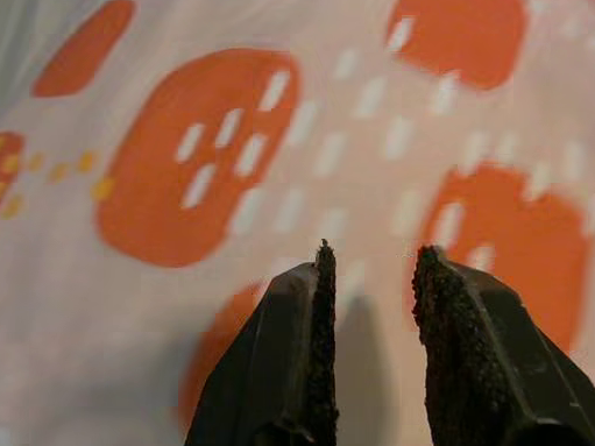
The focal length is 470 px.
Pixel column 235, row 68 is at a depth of 18.7cm.
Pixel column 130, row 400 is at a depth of 15.6cm.
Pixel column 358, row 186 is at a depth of 16.0cm.
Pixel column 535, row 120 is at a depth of 16.8cm.
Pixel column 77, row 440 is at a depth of 16.1cm.
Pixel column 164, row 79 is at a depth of 19.5cm.
